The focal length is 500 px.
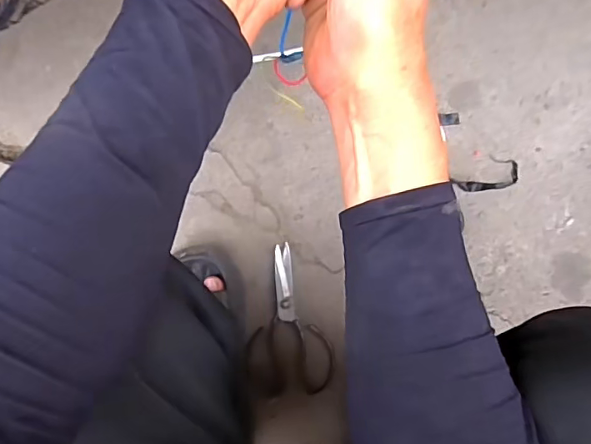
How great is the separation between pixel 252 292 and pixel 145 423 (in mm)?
385

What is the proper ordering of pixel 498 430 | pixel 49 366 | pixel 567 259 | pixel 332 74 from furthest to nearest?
pixel 567 259 > pixel 332 74 > pixel 498 430 > pixel 49 366

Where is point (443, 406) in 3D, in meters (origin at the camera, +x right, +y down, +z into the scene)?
(0.071, 0.090, 0.246)

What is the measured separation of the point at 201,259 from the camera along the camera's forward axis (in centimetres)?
66.4

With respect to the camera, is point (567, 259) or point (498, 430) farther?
point (567, 259)

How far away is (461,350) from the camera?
0.251 meters

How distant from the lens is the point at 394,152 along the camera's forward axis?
258mm

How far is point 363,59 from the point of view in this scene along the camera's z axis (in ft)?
0.812

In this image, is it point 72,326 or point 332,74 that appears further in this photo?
point 332,74

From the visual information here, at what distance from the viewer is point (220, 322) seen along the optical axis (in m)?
0.357

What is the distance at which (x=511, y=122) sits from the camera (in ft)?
2.180

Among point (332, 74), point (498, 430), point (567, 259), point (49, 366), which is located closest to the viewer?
point (49, 366)

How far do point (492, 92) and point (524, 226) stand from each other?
0.599 ft

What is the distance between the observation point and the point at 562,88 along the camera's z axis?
0.661m

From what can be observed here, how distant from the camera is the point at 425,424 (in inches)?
9.72

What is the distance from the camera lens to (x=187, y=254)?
66.8 centimetres

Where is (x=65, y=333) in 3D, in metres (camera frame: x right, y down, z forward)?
(-0.094, 0.045, 0.198)

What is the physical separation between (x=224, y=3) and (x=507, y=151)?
0.539 m

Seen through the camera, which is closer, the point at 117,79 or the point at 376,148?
the point at 117,79

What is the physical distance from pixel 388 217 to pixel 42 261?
0.164 m

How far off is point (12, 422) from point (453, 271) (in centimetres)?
20.9

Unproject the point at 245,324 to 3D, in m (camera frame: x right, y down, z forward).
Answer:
(-0.069, 0.140, 0.681)
